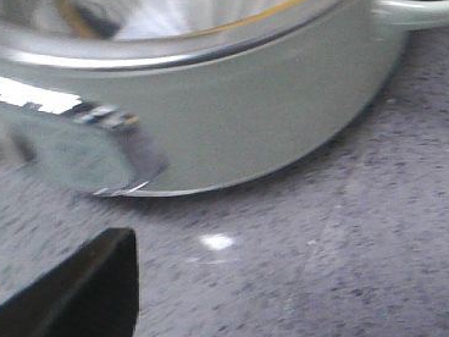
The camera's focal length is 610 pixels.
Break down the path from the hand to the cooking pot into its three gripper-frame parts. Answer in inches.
Left: 2.8 inches, up: 0.1 inches and forward: 3.7 inches
